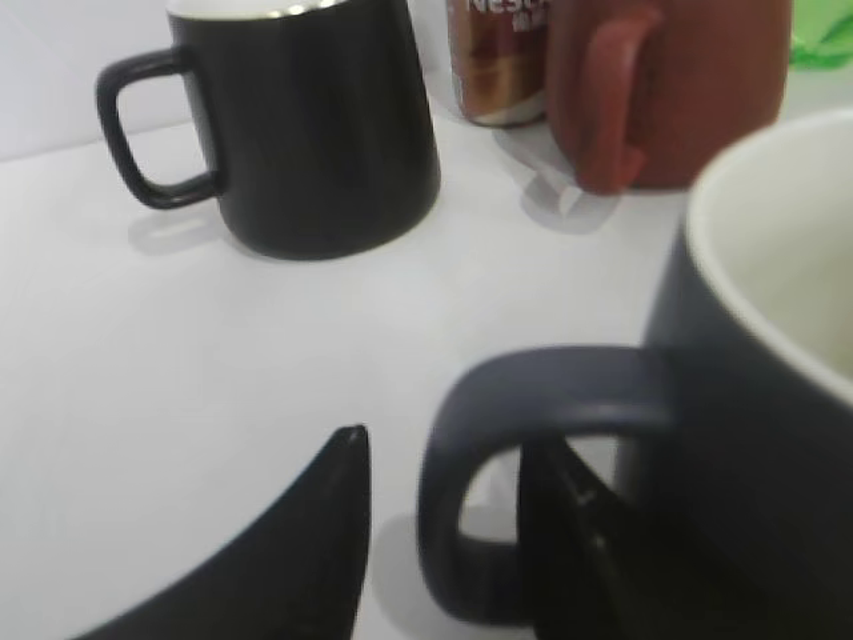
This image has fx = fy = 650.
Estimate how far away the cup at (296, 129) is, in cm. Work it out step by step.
Physical span ≈ 11.4 cm
Edge pixels: (103, 129), (432, 129)
Apparent span = 432 - 103 = 329 px
Depth = focal length * physical span / apparent span = 650 * 11.4 / 329 = 22.5 cm
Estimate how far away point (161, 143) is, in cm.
35.6
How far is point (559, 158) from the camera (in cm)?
28.5
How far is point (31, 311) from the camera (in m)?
0.24
